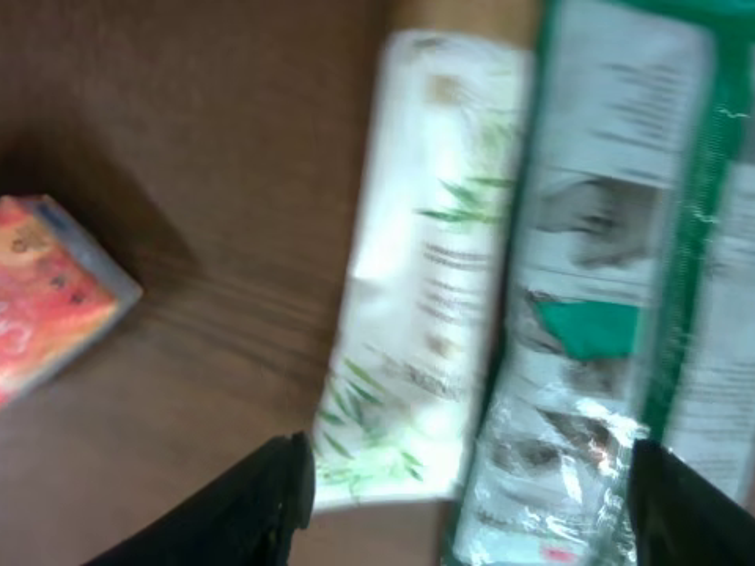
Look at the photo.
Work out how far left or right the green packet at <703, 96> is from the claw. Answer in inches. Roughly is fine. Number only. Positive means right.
+4
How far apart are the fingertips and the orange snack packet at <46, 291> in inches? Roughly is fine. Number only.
7
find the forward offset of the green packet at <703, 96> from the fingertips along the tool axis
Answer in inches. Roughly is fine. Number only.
6
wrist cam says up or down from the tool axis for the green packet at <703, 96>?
up
